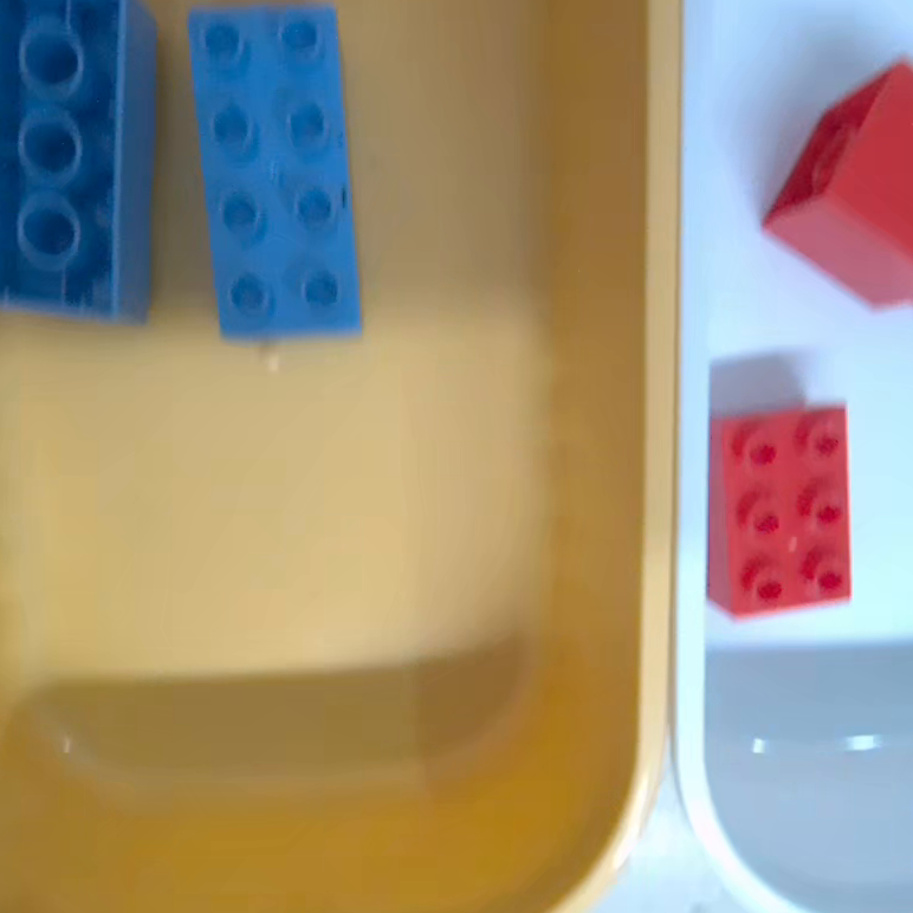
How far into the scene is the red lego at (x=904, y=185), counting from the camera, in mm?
Around 174 mm.

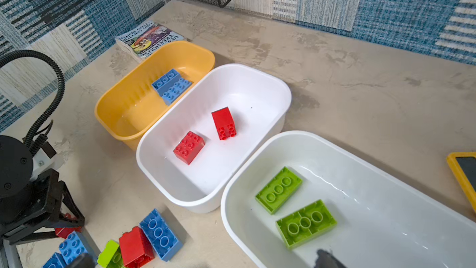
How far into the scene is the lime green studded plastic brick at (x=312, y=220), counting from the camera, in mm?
Around 280 mm.

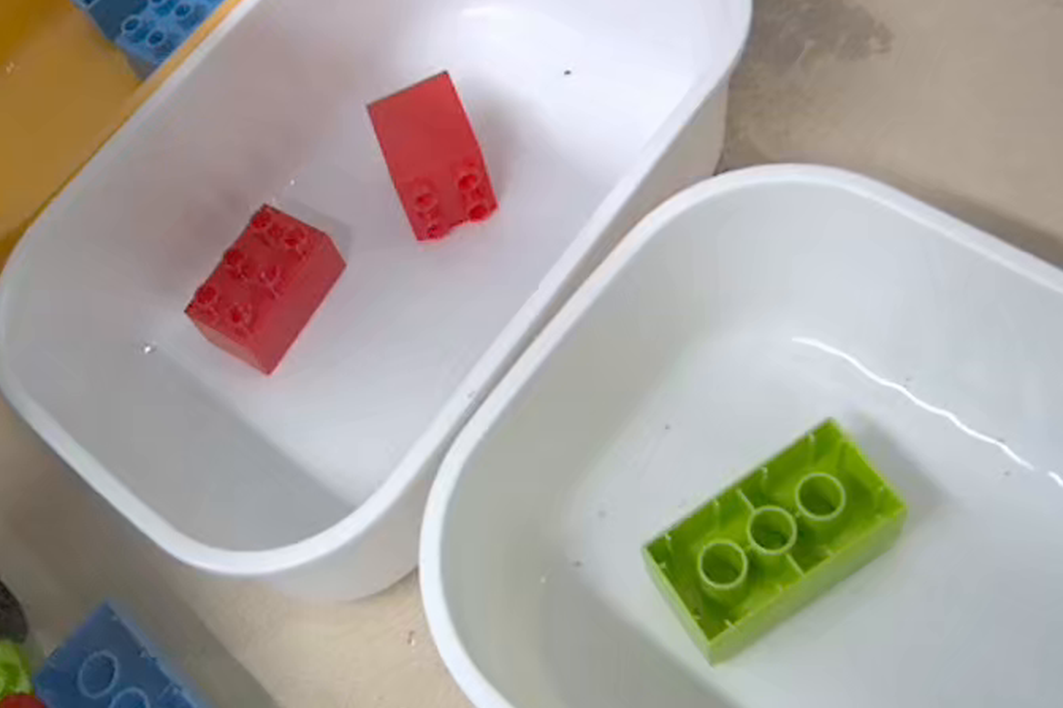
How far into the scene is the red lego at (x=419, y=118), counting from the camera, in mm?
Around 374 mm.

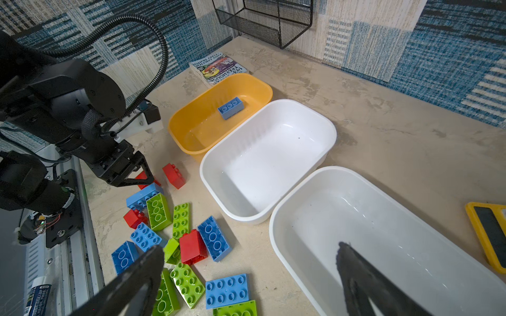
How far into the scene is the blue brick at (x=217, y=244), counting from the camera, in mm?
Around 299 mm.

